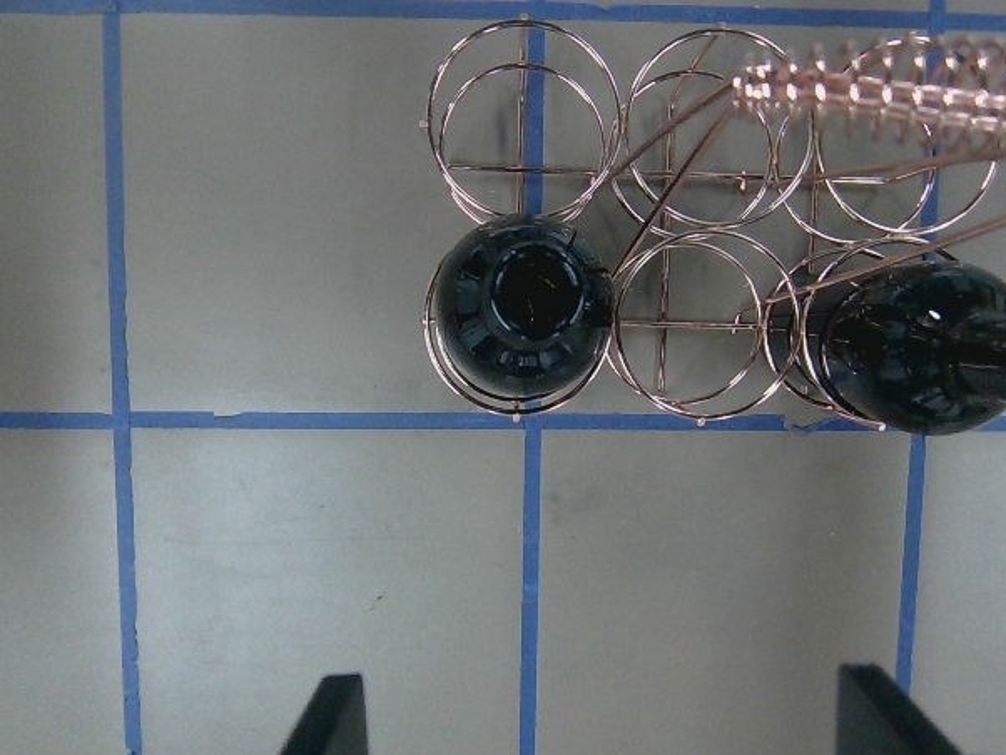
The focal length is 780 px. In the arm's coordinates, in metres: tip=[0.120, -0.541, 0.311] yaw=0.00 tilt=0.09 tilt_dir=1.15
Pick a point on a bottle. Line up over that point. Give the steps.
Bottle: pixel (929, 346)
Spot straight below the gripper: (542, 479)
Error right in the picture ≈ 0.143 m
Error up in the picture ≈ 0.070 m
Picture right, in the arm's axes = (cos(yaw), sin(yaw)) = (cos(0.00), sin(0.00)) = (1.000, 0.000)
Picture up, in the arm's axes = (-sin(yaw), cos(yaw)) = (0.000, 1.000)
Move = error right × picture right + error up × picture up = 0.143 × (1.000, 0.000) + 0.070 × (0.000, 1.000) = (0.143, 0.070) m
Goal = tip + move = (0.120, -0.541) + (0.143, 0.070) = (0.263, -0.471) m
Distance to move = √(0.143² + 0.070²) = 0.159 m
Lined up already (within 0.02 m)? 0.159 ≥ 0.02, so no
